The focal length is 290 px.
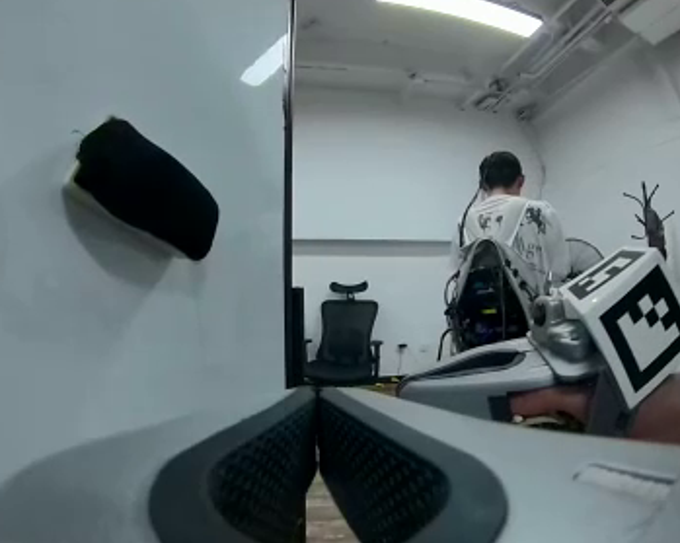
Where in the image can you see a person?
(501, 259)

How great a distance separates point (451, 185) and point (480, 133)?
2.524ft

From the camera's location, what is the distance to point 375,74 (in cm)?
250.0

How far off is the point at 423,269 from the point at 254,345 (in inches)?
107.49

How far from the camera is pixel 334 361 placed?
8.394 ft

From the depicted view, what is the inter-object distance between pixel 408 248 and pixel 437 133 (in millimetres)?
1292

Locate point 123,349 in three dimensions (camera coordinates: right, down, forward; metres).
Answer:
(-0.153, 0.059, 0.177)

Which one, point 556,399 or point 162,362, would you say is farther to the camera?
point 162,362

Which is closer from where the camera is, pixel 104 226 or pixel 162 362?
pixel 104 226

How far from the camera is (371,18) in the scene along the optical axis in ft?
6.497

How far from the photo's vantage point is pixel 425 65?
2.460 m

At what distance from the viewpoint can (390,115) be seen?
9.232 feet

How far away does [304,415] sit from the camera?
9.7 cm

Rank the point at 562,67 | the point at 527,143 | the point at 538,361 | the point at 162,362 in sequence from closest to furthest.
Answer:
the point at 538,361 → the point at 162,362 → the point at 562,67 → the point at 527,143

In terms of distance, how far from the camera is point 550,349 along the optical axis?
16.8cm

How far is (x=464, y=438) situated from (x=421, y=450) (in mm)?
13

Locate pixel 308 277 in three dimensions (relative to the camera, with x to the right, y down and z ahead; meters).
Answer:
(-0.296, 0.058, 2.787)

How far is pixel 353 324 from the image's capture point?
2.621 m
